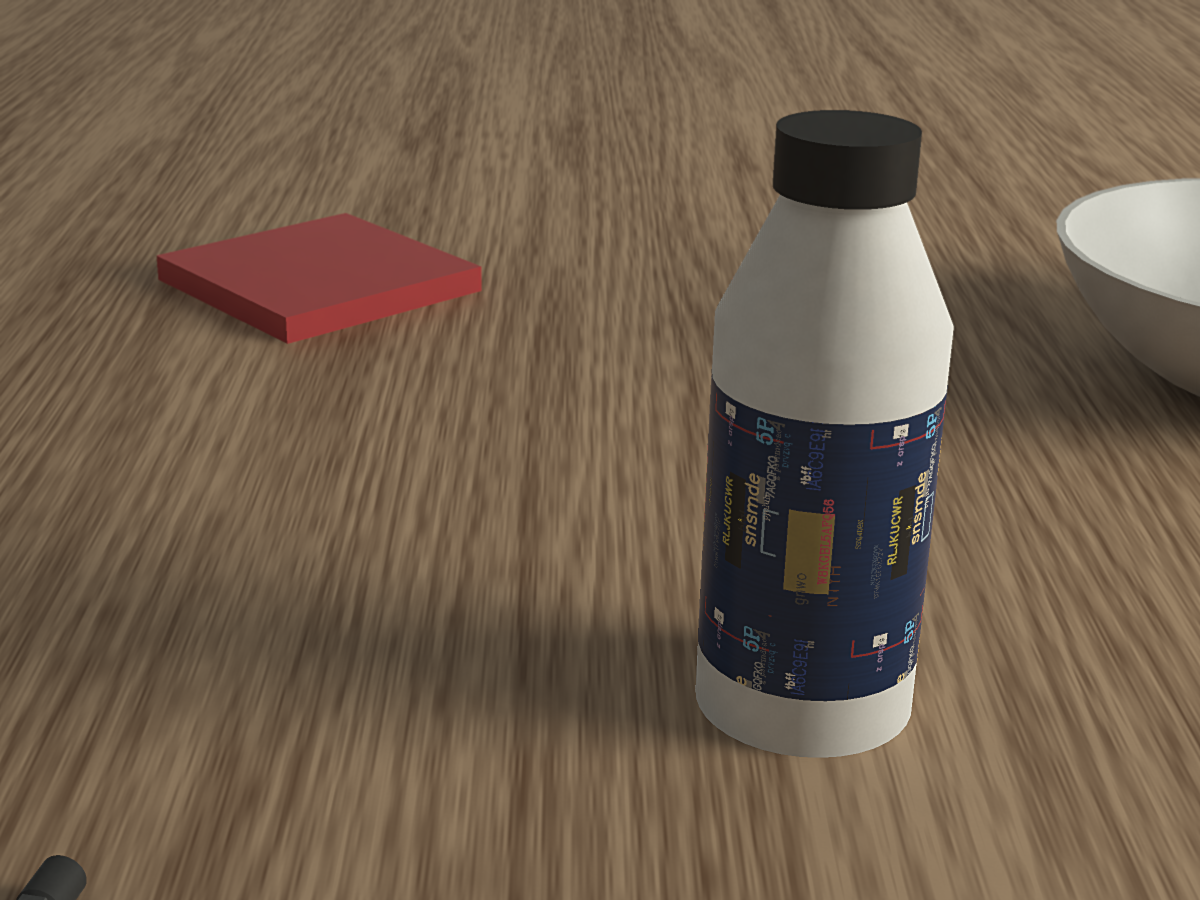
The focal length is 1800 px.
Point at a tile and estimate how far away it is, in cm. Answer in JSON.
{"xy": [318, 276], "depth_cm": 66.7}
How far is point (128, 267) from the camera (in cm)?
70.2
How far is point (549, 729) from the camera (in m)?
0.41
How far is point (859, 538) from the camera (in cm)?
38.4
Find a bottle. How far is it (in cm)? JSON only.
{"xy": [823, 449], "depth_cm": 37.5}
